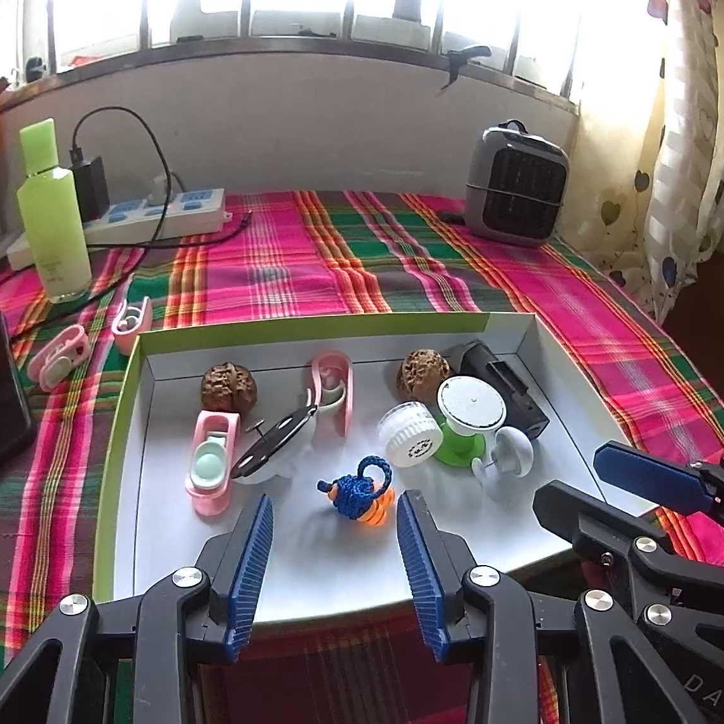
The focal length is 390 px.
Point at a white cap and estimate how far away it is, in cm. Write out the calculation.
Position in the image: (409, 433)
Endpoints: (384, 447), (434, 420)
Apparent size = sqrt((434 - 384)^2 + (447 - 420)^2) = 57 px
Physical size ≈ 2.5 cm
Distance from the camera = focal length * physical size / apparent size = 390 * 2.5 / 57 = 17.1 cm
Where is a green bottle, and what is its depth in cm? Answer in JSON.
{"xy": [49, 209], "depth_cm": 21.0}
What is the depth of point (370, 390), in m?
0.216
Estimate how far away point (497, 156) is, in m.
0.319
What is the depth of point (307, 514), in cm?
16.5
